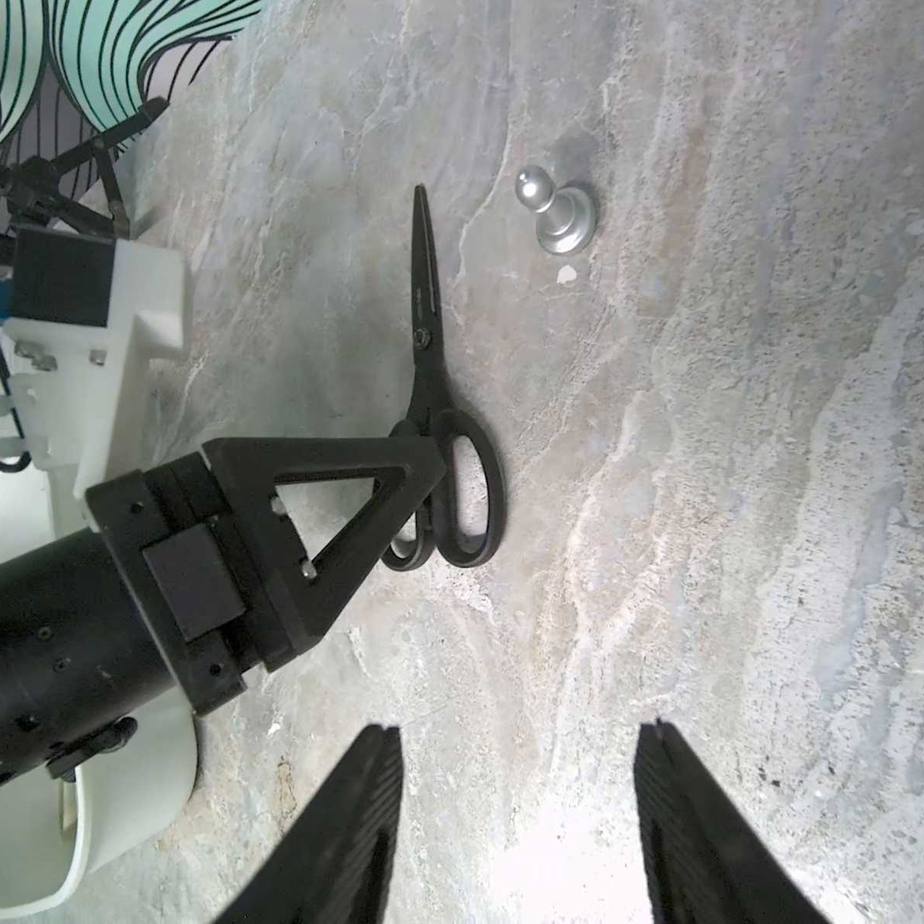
Give me the depth of the silver pawn. I'd say 20.1 centimetres.
Give me the depth of the scissors. I'd say 23.6 centimetres.
Is the scissors leftwards compared to the claw? yes
Left or right: which way must the jaws travel to line up with the silver pawn? Confirmed: right.
